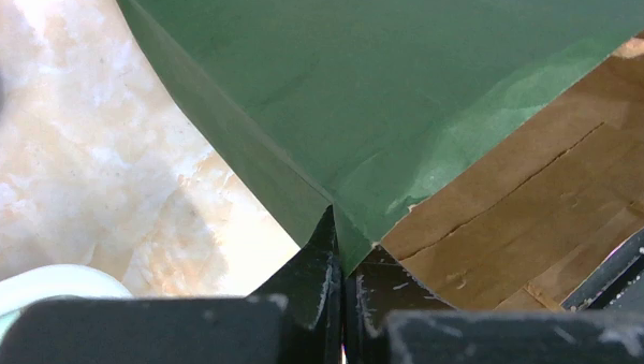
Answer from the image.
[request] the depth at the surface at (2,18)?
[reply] 31.4 centimeters.
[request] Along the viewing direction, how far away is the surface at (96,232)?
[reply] 32.4 centimeters.
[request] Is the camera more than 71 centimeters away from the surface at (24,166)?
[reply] No.
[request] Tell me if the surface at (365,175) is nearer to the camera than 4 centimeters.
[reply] No.
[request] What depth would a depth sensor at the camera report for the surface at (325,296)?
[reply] 8.1 centimeters.
